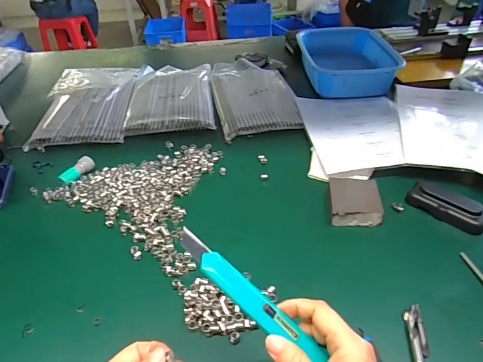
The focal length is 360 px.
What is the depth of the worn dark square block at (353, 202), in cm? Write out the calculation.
Edge pixels: (330, 202), (382, 203)
Real size ≈ 7.5 cm
Size in the image = √((382 − 330)² + (203 − 202)²) = 52 px
Depth = focal length × real size / size in the image = 360 × 7.5 / 52 = 51.9 cm
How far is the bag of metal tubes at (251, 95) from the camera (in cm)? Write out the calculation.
Edge pixels: (215, 107), (293, 91)
Real size ≈ 18.0 cm
Size in the image = √((293 − 215)² + (107 − 91)²) = 80 px
Depth = focal length × real size / size in the image = 360 × 18.0 / 80 = 81.0 cm
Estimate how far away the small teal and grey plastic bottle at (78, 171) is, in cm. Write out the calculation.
Edge pixels: (63, 182), (92, 158)
Real size ≈ 6.2 cm
Size in the image = √((92 − 63)² + (182 − 158)²) = 38 px
Depth = focal length × real size / size in the image = 360 × 6.2 / 38 = 58.7 cm
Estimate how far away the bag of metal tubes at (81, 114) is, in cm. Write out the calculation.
Edge pixels: (22, 149), (139, 70)
Real size ≈ 31.1 cm
Size in the image = √((139 − 22)² + (149 − 70)²) = 141 px
Depth = focal length × real size / size in the image = 360 × 31.1 / 141 = 79.4 cm
